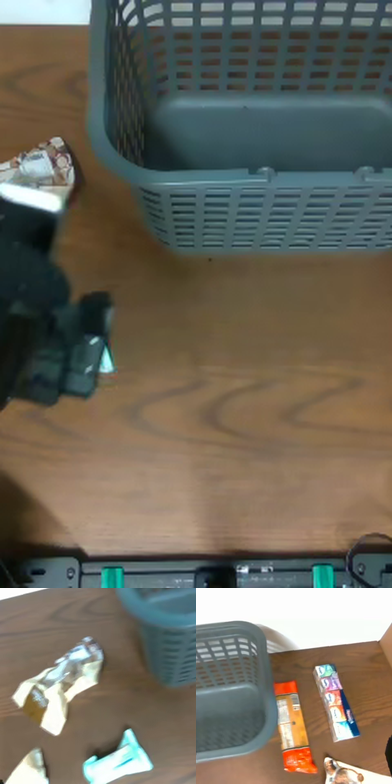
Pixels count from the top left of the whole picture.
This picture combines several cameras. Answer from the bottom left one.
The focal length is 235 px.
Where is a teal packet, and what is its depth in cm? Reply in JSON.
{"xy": [117, 763], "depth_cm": 42.4}
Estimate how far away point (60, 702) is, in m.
0.48
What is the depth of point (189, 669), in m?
0.40
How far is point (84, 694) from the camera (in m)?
0.52
